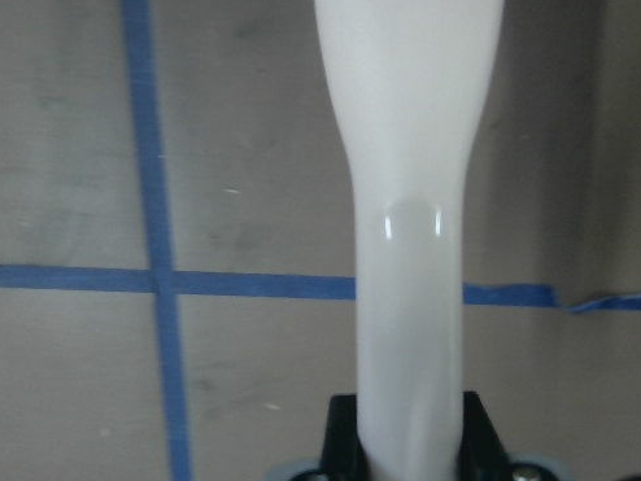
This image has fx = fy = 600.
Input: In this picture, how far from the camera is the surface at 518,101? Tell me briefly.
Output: Roughly 204 mm.
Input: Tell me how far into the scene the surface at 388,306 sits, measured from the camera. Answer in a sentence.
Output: I'd say 124 mm.
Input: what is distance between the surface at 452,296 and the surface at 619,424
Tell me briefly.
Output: About 172 mm, straight-line.
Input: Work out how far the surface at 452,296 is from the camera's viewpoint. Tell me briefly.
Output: Approximately 125 mm.
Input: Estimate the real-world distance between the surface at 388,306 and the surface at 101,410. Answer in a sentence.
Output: I'd say 186 mm.
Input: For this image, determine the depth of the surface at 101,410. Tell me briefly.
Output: Close to 265 mm.
